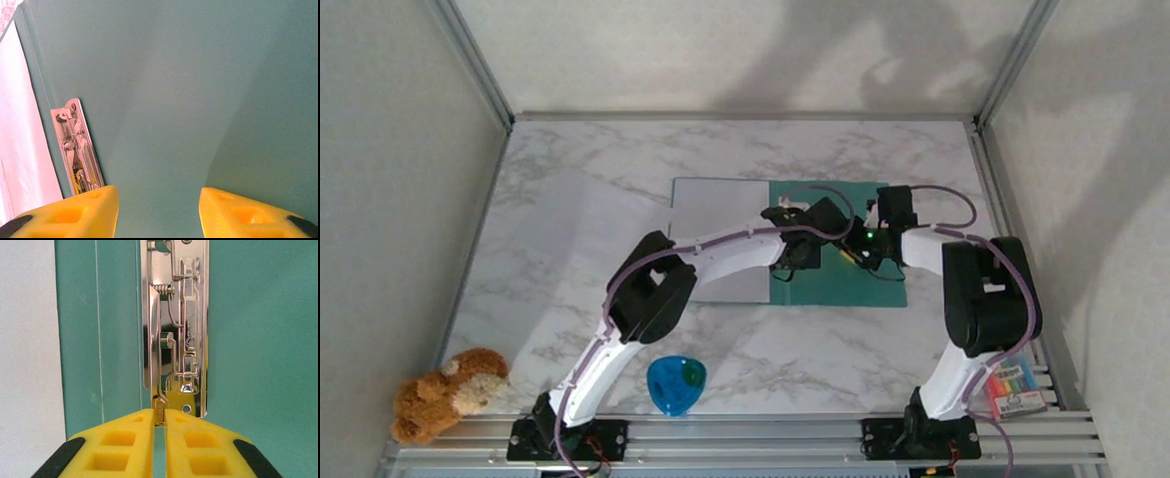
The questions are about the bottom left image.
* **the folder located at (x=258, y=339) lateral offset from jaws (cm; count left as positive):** -5.3
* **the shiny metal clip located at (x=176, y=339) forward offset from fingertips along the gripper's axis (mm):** 16
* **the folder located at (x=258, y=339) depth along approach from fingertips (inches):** 1.1
